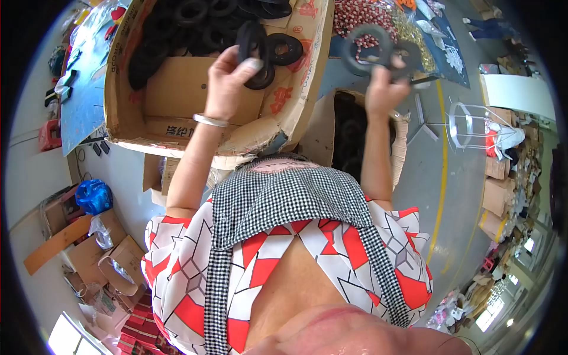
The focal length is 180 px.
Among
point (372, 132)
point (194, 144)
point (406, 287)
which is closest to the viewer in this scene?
point (406, 287)

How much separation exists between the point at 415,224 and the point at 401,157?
22.29 inches

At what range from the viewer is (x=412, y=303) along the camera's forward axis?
0.474 feet

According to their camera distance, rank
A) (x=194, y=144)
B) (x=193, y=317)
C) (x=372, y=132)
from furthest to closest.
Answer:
(x=372, y=132), (x=194, y=144), (x=193, y=317)

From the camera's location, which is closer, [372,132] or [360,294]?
[360,294]

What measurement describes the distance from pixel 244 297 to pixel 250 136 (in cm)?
39.3

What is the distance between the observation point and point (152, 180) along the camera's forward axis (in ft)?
3.37

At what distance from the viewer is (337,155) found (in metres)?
0.77

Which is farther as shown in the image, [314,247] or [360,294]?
[314,247]

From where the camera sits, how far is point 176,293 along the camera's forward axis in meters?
0.14

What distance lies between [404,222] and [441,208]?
2189 mm

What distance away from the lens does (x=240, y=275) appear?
166 millimetres

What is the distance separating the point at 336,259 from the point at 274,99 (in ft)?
1.81

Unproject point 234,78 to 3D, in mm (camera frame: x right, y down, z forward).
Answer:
(-72, -159, 218)

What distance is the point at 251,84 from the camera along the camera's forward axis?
1.571ft

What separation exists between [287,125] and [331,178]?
220 mm

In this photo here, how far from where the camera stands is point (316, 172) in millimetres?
261

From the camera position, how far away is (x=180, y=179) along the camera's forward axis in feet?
0.95

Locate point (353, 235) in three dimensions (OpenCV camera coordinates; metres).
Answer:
(0.080, 0.052, 0.199)

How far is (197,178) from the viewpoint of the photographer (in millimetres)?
293

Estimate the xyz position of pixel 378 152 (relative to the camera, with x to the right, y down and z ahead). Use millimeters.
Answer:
(174, -71, 305)

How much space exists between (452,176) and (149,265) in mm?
2603

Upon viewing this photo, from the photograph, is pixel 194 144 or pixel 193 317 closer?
pixel 193 317
